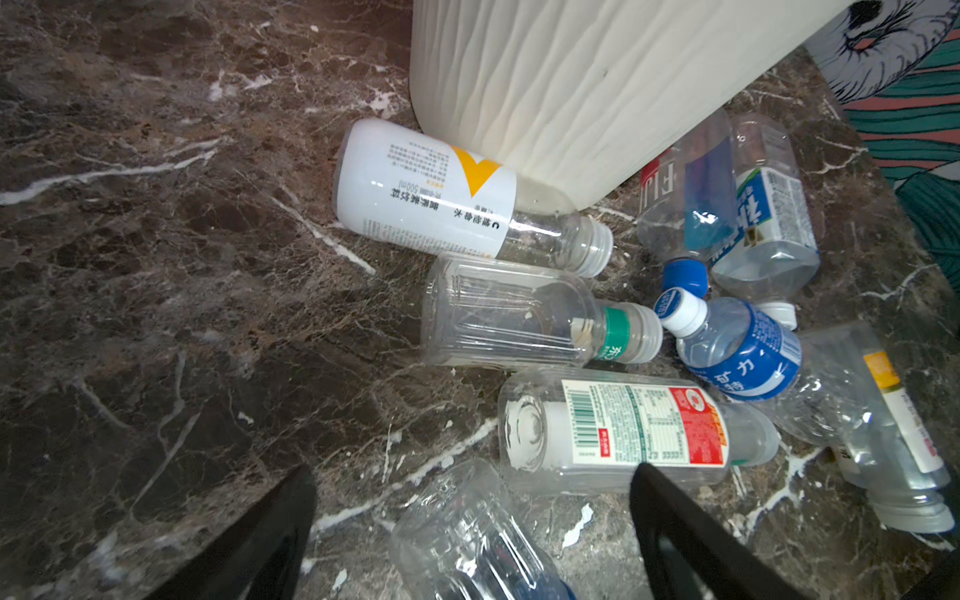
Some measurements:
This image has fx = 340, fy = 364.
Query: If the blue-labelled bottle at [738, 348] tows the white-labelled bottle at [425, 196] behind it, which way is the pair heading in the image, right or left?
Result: right
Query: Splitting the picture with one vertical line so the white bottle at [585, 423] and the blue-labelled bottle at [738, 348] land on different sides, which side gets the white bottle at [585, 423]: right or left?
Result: left
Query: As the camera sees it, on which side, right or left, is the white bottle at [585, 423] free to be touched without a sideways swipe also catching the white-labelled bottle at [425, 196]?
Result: right
